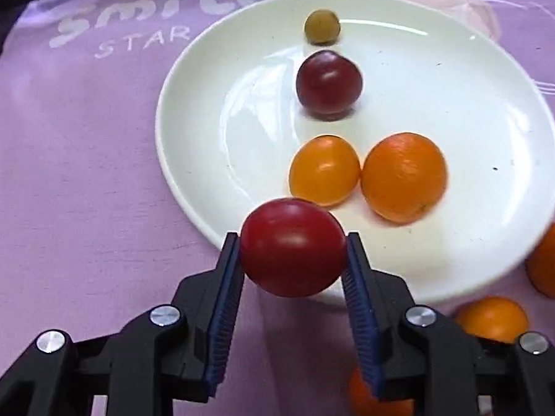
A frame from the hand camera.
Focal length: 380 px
**Question:** between the smaller orange fruit at (x=323, y=171) and the purple tablecloth at (x=18, y=177) which is further from camera
**Answer:** the purple tablecloth

**Question:** between the white plate at (x=502, y=91) and the red tomato at (x=292, y=247) which is further from camera
**Answer:** the white plate

**Question:** between the dark red plum at (x=328, y=86) and the small olive-coloured fruit at (x=322, y=27) which is further from camera
**Answer:** the small olive-coloured fruit

